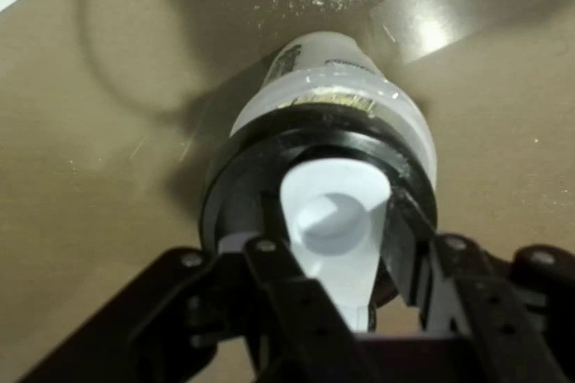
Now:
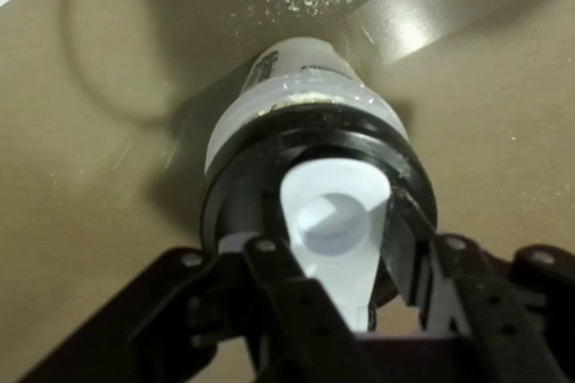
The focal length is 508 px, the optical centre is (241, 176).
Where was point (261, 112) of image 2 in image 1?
[281, 105]
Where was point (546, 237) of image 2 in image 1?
[565, 242]
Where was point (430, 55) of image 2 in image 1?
[453, 53]
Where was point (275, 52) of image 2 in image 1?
[298, 46]
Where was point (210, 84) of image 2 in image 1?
[230, 77]
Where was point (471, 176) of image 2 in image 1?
[491, 177]
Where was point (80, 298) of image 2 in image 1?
[93, 285]
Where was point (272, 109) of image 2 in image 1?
[293, 102]
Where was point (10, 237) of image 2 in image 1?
[27, 223]
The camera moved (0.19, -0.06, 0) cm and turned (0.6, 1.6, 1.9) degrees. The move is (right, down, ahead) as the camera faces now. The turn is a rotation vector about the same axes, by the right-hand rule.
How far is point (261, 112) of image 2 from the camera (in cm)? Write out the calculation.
Same point in image 1: (281, 105)
Lens distortion: small
With the camera's turn undone = (281, 105) rotated by (-0.6, -1.6, -1.9) degrees = (264, 109)
Disparity in x = 264 − 261 = 3 px, too small to triangulate
Depth ≈ 19.3 cm
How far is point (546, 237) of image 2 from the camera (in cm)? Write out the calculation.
Same point in image 1: (565, 242)
Lens distortion: small
With the camera's turn undone = (565, 242) rotated by (-0.6, -1.6, -1.9) degrees = (548, 236)
Disparity in x = 548 − 546 = 2 px, too small to triangulate
Depth ≈ 37.2 cm
